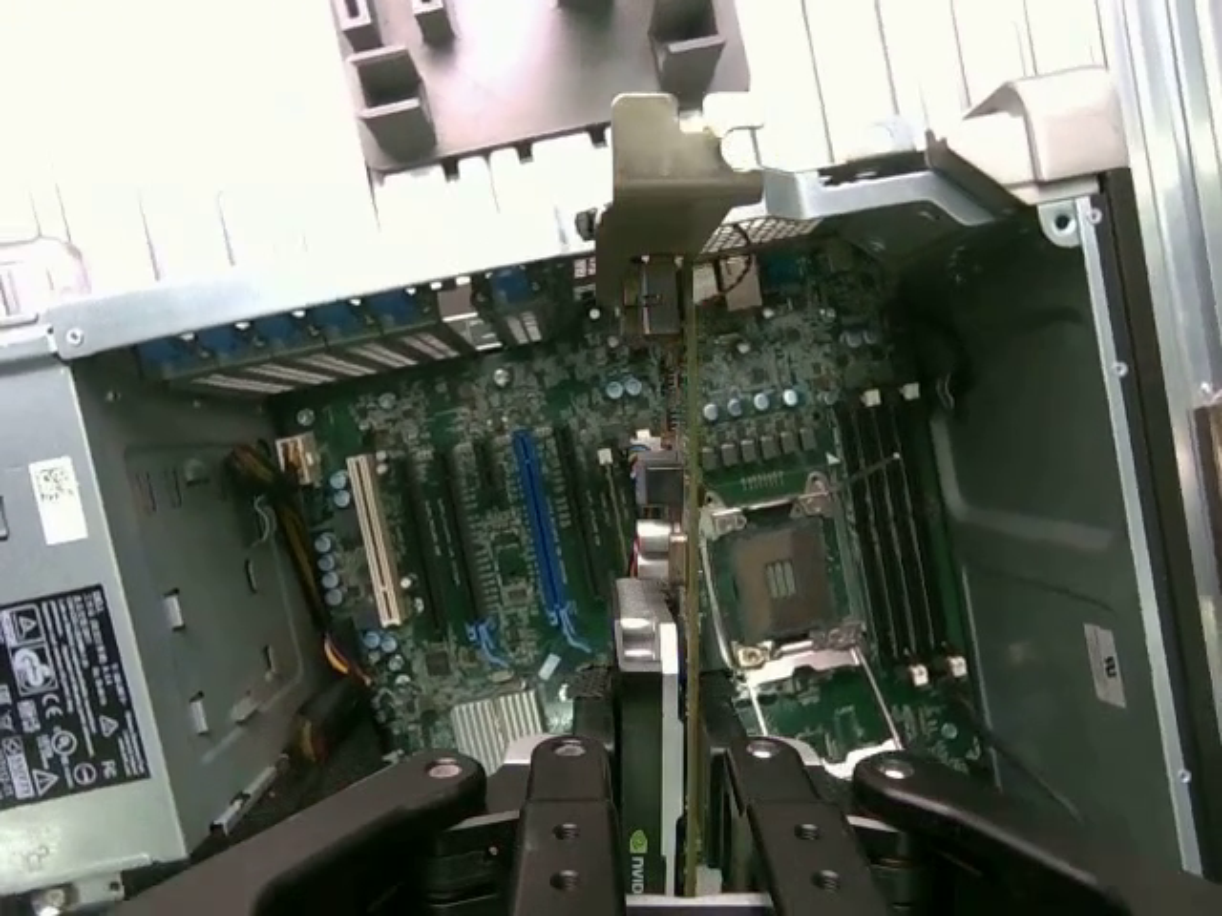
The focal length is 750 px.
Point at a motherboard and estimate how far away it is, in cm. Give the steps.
Location: (472, 481)
Edges: (340, 621), (937, 494)
Size in pixels = sqrt((937 - 340)^2 + (621 - 494)^2) = 610 px
Physical size: about 31.4 cm
Distance from the camera = focal length * physical size / size in pixels = 750 * 31.4 / 610 = 38.6 cm
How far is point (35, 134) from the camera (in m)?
0.387
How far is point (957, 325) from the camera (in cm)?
34.5
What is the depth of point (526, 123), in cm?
39.2
